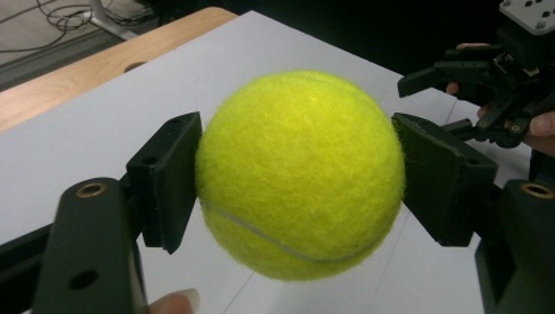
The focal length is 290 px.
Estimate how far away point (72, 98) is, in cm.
37.4
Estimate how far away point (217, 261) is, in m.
0.236
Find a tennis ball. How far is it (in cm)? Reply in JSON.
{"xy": [299, 168], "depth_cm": 5.9}
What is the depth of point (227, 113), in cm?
6.9
